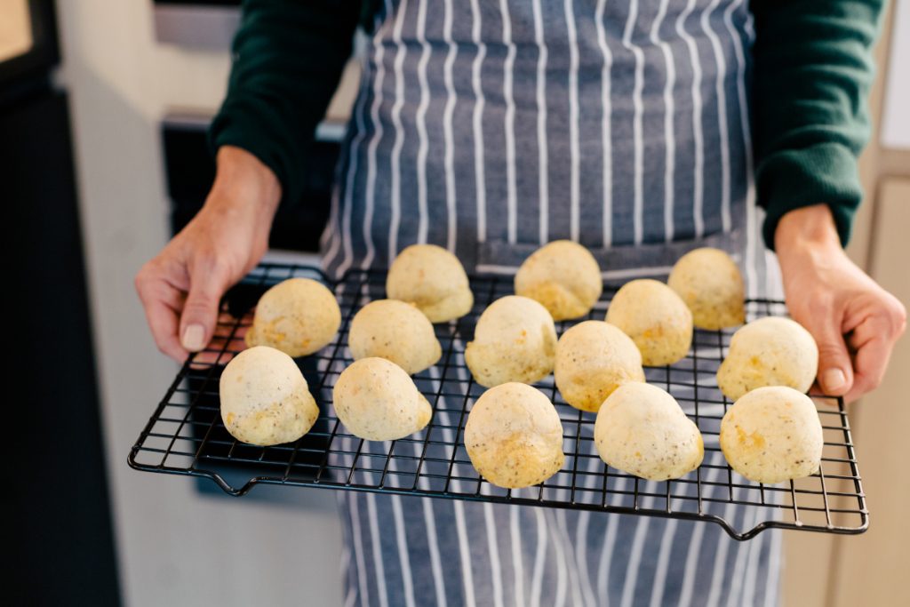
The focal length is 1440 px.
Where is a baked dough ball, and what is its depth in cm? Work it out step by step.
Pixel: (772, 435)
Opposite edges: (721, 431), (824, 439)
Span in the image = √((824 − 721)² + (439 − 431)²) = 103 px
True span ≈ 5.3 cm
Distance from the camera = focal length × true span / span in the image = 1440 × 5.3 / 103 = 74.1 cm
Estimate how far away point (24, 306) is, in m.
1.184
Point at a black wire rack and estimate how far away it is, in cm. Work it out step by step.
Pixel: (445, 450)
Opposite edges: (166, 395), (855, 471)
Span in the image = √((855 − 166)² + (471 − 395)²) = 693 px
True span ≈ 42.5 cm
Distance from the camera = focal length × true span / span in the image = 1440 × 42.5 / 693 = 88.3 cm
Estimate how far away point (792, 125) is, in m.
0.898
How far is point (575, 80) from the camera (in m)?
0.892
